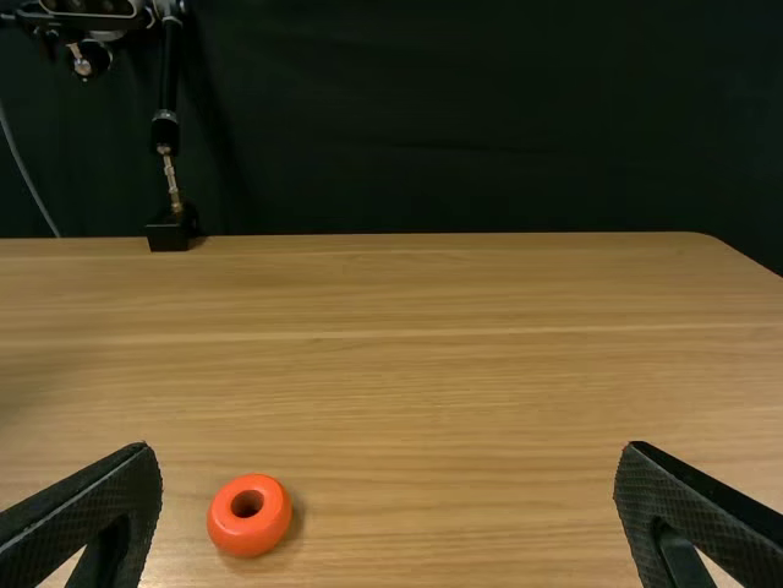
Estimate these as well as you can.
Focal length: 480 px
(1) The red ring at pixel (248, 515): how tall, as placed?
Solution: 21 millimetres
